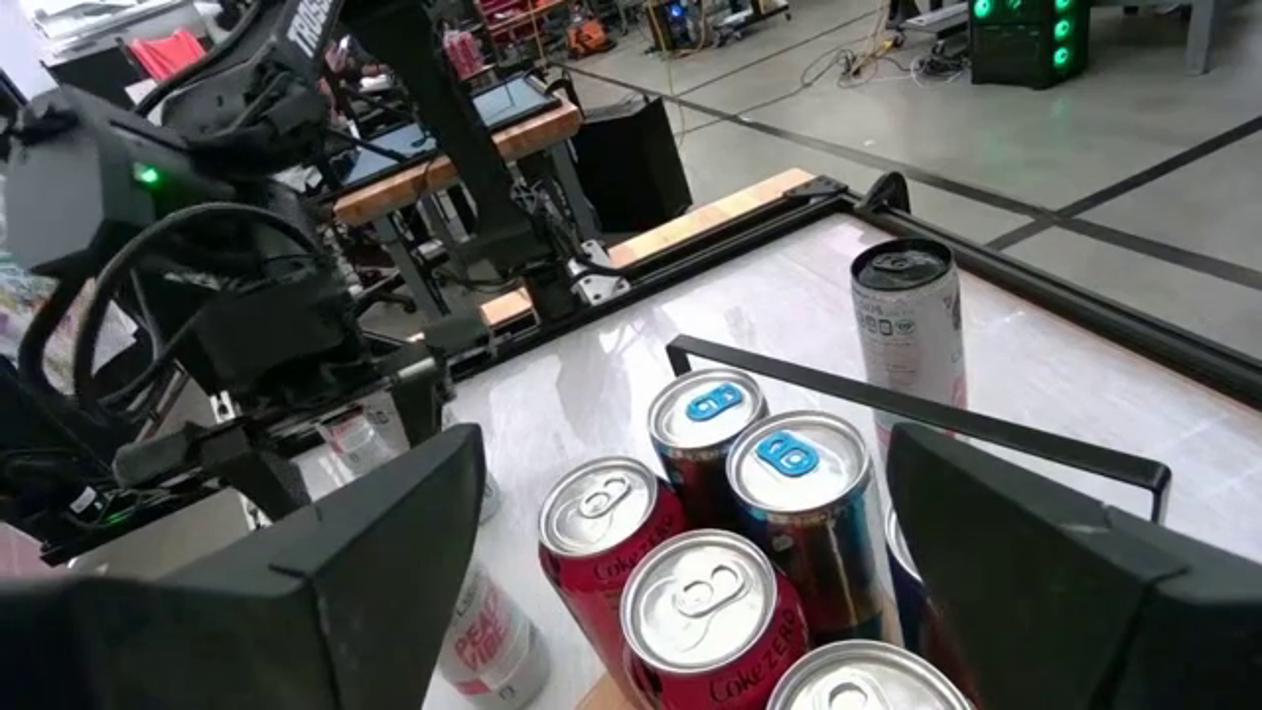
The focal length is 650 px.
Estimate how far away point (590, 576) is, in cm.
24.7
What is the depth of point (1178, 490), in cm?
36.2
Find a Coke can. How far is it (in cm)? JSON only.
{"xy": [706, 405], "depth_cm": 27.7}
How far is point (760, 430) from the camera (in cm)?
25.3
